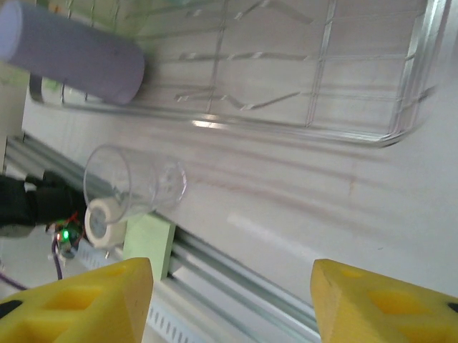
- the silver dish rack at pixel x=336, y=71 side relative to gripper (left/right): right
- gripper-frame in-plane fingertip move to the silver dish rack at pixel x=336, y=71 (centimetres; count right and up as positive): (9.3, 4.1)
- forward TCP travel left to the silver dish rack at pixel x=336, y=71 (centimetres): 19.2
